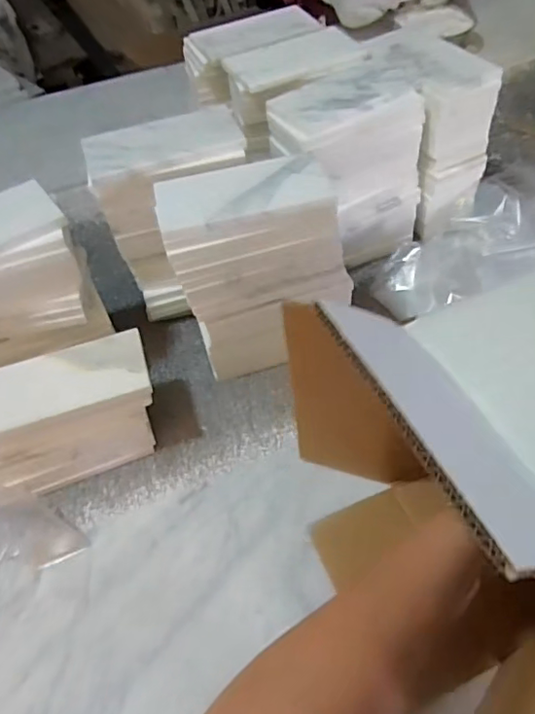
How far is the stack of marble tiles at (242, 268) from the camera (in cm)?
56.6
